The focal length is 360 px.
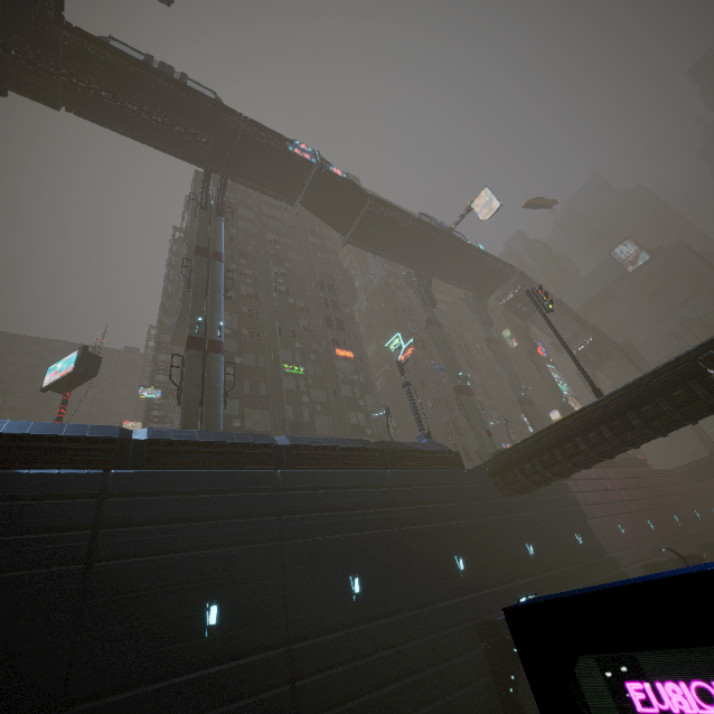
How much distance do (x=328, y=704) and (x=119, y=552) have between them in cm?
820

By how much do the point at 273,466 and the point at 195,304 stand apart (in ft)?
44.7

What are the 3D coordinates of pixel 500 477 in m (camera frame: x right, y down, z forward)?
(8.71, 7.28, 21.69)

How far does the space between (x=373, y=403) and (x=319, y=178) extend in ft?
76.3

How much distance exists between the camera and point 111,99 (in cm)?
2655

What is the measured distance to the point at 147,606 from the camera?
35.2ft

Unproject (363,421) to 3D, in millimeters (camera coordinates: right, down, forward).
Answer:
(569, 6000, 33471)

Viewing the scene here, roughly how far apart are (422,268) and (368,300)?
47.9 ft

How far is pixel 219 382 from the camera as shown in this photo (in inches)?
842

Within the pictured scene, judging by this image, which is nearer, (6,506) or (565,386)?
(6,506)

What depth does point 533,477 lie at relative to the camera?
67.0 ft

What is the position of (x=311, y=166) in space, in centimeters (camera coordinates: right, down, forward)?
(-445, -1871, 3509)

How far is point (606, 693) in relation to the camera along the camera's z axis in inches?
100

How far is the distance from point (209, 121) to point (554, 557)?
133ft

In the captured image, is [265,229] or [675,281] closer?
[265,229]

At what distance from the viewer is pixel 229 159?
3152cm

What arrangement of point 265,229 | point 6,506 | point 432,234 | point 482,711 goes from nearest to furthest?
point 6,506
point 482,711
point 432,234
point 265,229

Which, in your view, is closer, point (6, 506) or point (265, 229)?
point (6, 506)

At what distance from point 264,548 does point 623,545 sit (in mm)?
27234

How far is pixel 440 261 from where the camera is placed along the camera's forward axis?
42.7 m

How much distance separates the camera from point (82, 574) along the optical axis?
1027 centimetres

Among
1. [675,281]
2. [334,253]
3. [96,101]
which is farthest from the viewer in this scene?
[675,281]

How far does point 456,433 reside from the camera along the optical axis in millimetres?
39568
